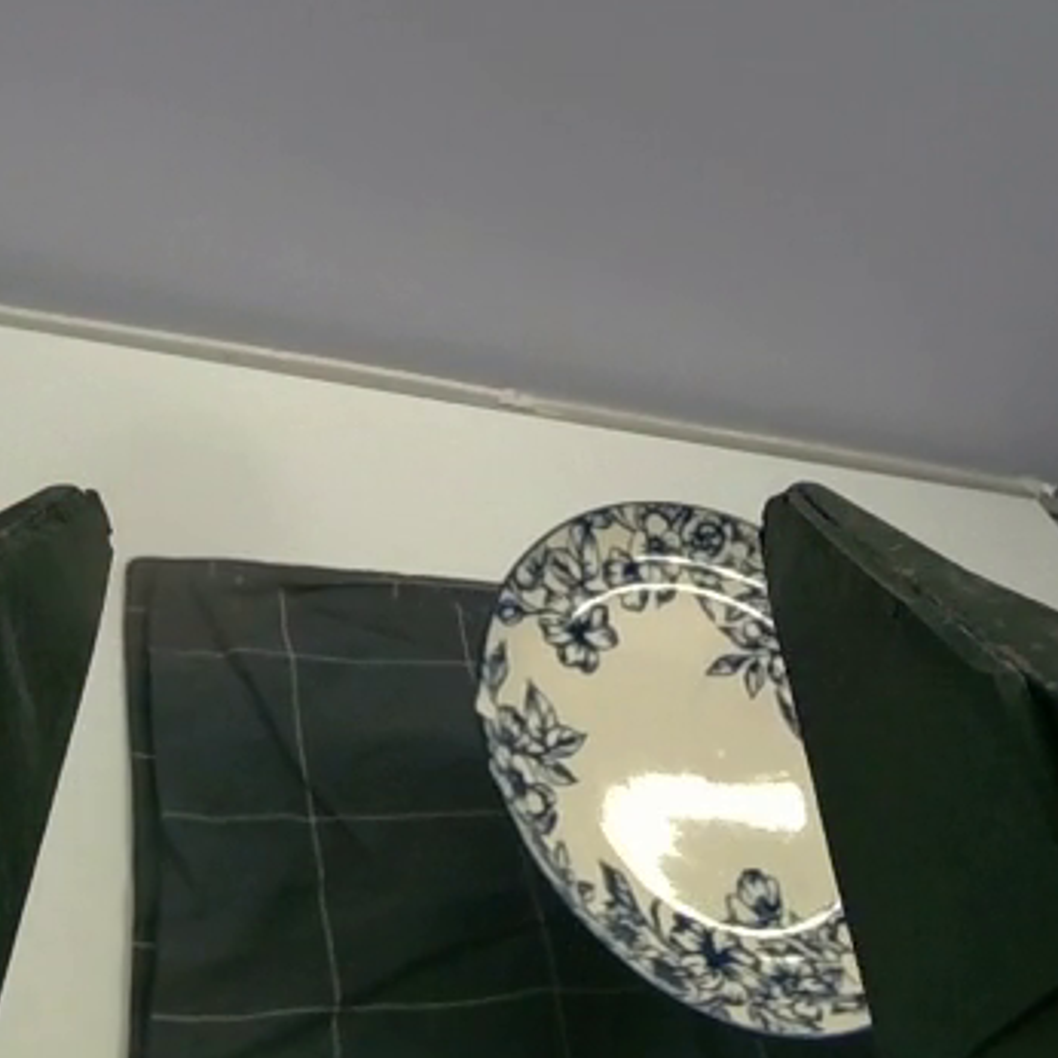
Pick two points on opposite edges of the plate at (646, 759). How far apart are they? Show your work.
True size ≈ 19.0 cm
Opposite edges: (592, 513), (708, 1013)
Size in the image = √((708 - 592)² + (1013 - 513)²) = 513 px
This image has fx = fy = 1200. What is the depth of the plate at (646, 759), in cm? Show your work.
Distance = focal length · true size / size in the image = 1200 · 19.0 / 513 = 44.4 cm
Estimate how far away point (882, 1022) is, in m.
0.111
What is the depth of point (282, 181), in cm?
74.3
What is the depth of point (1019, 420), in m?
1.010
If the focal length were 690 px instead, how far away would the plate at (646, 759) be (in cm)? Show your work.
Distance = focal length · true size / size in the image = 690 · 19.0 / 513 = 25.6 cm
